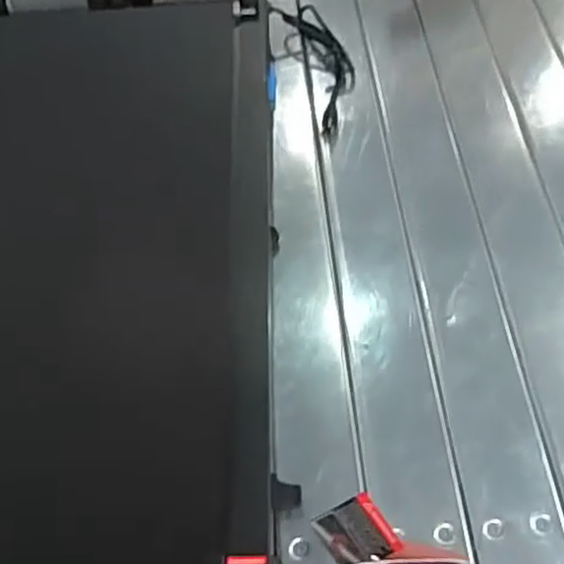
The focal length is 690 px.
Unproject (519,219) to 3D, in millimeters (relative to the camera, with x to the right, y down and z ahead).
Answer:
(332, -82, 977)

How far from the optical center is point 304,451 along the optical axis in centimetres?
73.6

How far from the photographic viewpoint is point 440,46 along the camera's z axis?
1.229 metres

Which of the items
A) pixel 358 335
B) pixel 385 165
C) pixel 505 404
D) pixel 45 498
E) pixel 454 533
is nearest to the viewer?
pixel 454 533

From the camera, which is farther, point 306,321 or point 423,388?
point 306,321

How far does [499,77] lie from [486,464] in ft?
2.334

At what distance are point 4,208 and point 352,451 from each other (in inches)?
23.81

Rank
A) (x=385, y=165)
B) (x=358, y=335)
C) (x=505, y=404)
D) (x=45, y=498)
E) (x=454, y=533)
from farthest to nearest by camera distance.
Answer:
(x=385, y=165) > (x=45, y=498) > (x=358, y=335) > (x=505, y=404) > (x=454, y=533)

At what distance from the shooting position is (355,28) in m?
1.279

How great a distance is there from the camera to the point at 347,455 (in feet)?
2.409

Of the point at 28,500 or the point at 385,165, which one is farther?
the point at 385,165

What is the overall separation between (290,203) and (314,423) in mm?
363

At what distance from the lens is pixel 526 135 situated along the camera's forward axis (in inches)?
43.39

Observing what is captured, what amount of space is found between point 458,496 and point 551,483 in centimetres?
10.3

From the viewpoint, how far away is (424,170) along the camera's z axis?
105.2 cm

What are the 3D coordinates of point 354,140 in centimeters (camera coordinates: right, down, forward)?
(11.2, -20.8, 110.2)

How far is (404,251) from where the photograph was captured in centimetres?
93.2

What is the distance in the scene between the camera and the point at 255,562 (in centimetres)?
60.1

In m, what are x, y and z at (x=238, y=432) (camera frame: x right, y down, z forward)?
(-0.042, 0.146, 0.654)

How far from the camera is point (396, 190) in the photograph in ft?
3.341

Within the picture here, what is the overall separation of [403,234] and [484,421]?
298mm

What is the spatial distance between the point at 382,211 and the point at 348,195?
0.061 metres

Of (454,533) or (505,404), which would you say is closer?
(454,533)
